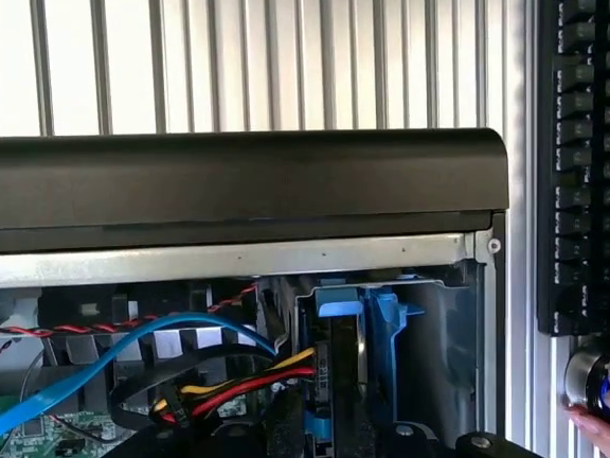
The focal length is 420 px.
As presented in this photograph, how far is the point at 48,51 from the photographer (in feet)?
0.929

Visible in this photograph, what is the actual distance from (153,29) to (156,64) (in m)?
0.024

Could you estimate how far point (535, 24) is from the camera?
330 millimetres

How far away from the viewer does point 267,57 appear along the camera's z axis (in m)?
0.304

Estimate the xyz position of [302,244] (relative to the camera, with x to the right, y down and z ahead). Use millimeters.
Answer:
(-1, 5, 139)

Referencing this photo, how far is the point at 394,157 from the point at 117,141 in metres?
0.093

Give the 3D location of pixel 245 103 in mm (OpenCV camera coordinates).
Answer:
(-44, -91, 303)

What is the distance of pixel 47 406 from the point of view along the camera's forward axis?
156 millimetres

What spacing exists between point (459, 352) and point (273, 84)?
0.221m

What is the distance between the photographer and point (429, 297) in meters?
0.193

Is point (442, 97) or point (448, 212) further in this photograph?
point (442, 97)

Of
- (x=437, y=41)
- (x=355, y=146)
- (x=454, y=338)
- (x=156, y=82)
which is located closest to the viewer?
(x=355, y=146)

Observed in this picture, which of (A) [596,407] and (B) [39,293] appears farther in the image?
(A) [596,407]

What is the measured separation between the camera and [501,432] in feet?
0.503

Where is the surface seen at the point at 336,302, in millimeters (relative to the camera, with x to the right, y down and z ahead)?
(11, 27, 151)

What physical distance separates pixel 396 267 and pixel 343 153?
1.76 inches

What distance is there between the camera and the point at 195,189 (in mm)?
133

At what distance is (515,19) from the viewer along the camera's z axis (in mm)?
330

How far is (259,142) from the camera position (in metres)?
0.140

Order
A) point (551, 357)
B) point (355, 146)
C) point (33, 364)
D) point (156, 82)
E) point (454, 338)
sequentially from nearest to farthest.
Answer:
point (355, 146) < point (454, 338) < point (33, 364) < point (156, 82) < point (551, 357)

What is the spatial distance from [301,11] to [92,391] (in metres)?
0.282

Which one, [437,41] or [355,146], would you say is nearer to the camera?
[355,146]

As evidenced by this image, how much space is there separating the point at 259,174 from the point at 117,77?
21.3 cm
